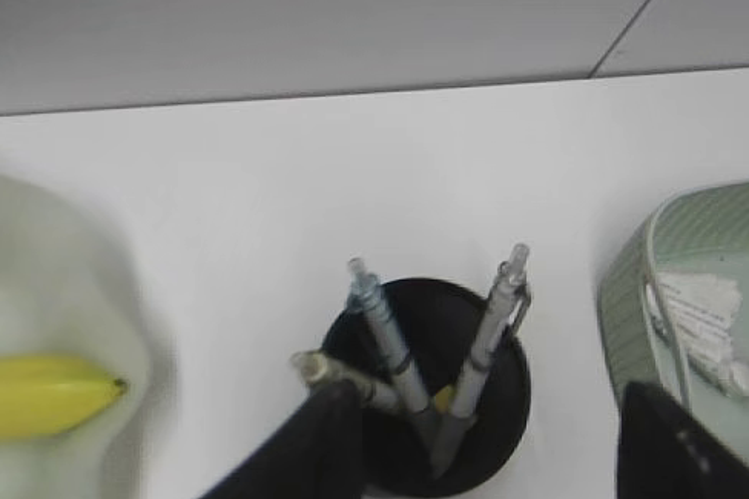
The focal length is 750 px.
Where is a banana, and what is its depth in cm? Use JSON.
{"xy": [34, 395], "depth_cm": 29.7}
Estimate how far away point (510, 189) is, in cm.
43.7
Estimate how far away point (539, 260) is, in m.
0.426
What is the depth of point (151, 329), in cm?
36.4
